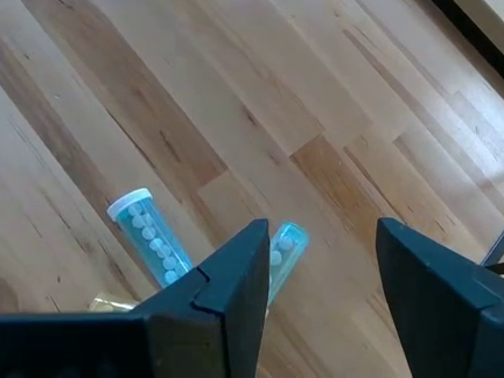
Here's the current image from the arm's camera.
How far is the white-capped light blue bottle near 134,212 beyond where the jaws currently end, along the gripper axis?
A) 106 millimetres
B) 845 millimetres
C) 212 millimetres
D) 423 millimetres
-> A)
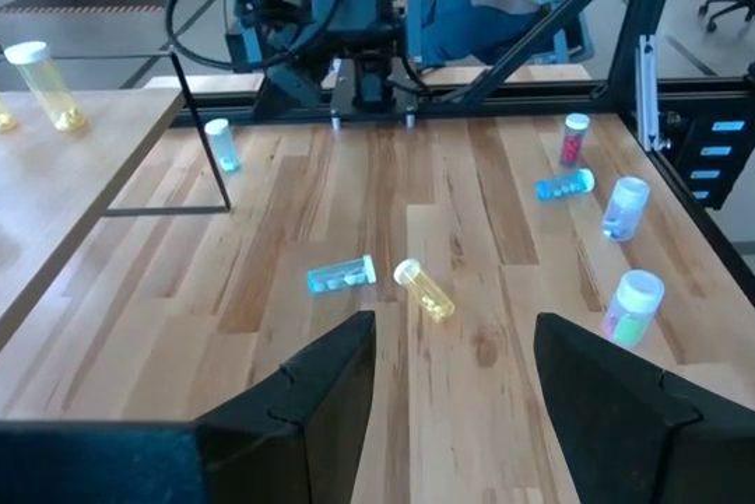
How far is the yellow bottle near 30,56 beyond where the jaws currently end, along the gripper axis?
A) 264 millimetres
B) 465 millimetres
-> A)
